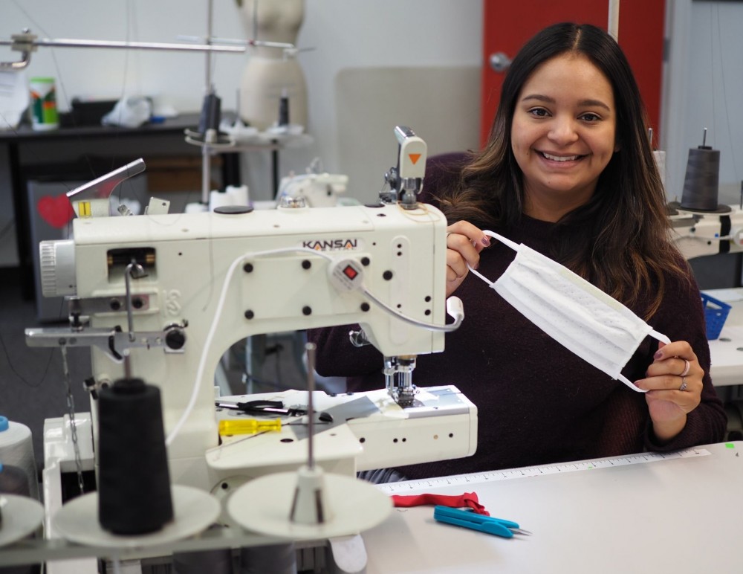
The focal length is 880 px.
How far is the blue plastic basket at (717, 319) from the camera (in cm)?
226.8
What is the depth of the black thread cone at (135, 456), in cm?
85.5
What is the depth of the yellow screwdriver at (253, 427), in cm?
127.1
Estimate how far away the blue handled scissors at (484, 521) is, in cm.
132.1
